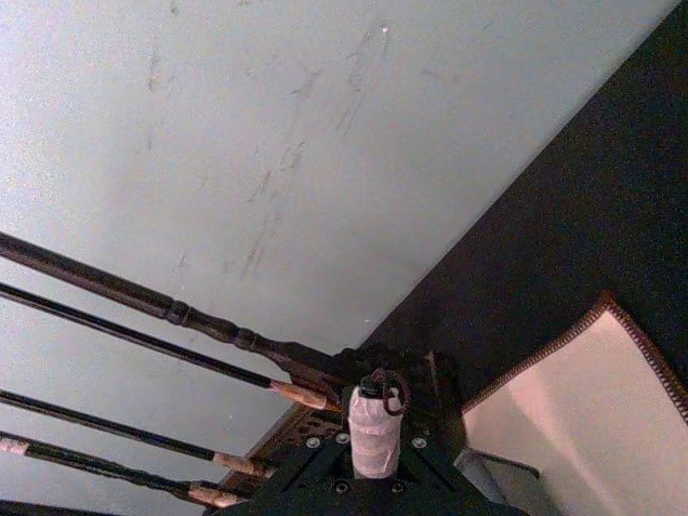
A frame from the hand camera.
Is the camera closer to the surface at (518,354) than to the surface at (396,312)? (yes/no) yes
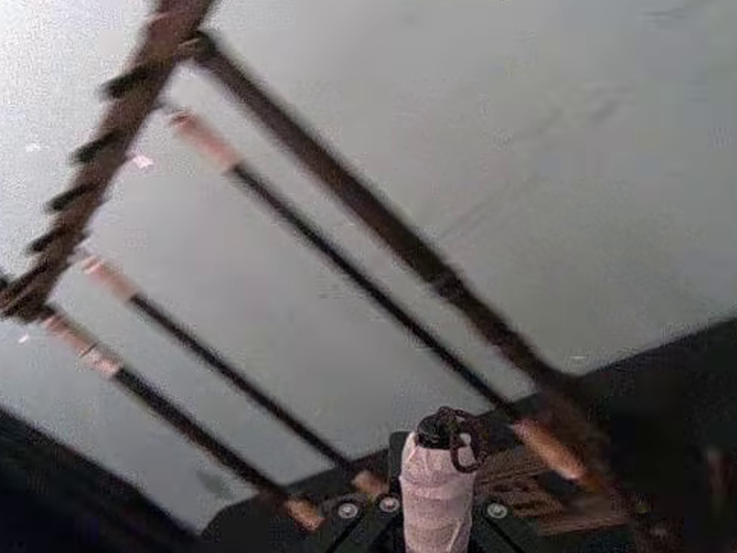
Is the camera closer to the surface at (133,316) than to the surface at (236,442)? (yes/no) yes
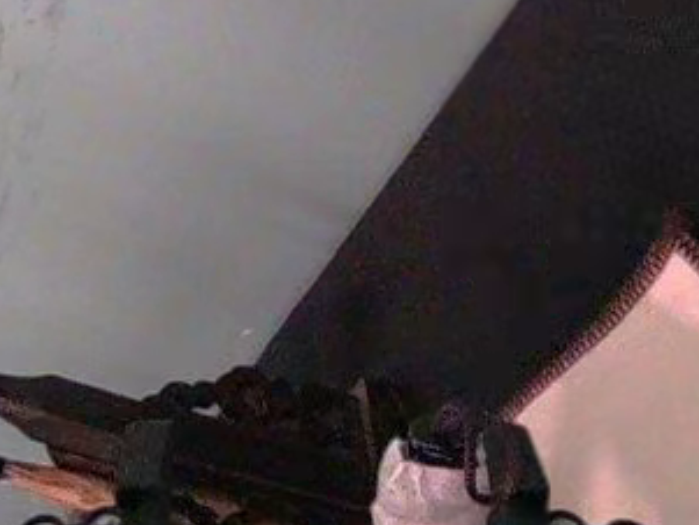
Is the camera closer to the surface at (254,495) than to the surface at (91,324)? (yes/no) yes
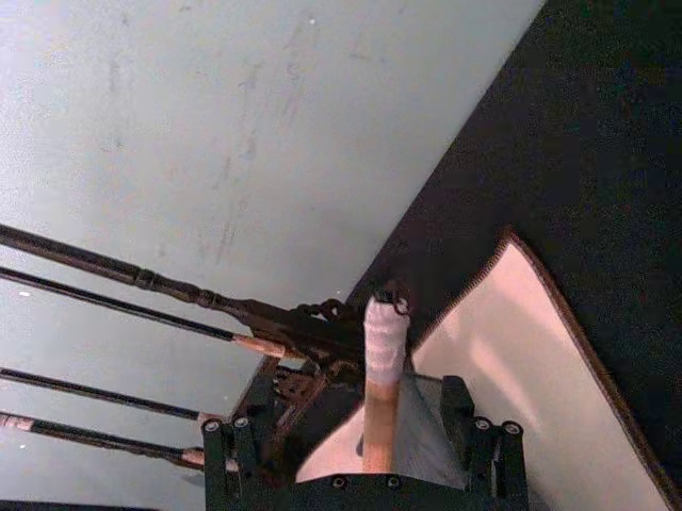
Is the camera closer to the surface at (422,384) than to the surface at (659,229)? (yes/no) no
